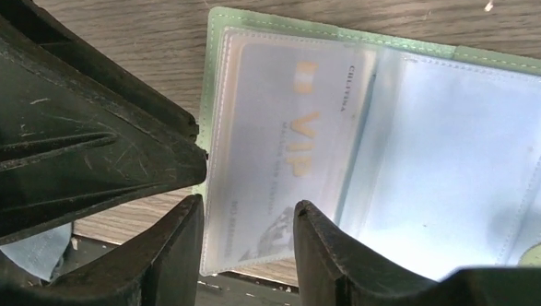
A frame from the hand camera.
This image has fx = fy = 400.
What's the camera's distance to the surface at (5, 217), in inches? Roughly 4.8 in.
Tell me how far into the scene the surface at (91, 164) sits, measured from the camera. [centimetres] Roughly 12.8 cm.
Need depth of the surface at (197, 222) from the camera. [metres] Roughly 0.130 m.
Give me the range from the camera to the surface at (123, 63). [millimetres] Roughly 212 mm.
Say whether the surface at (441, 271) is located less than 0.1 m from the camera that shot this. No.
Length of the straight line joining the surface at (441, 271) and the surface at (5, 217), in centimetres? Roughly 15.9 cm.
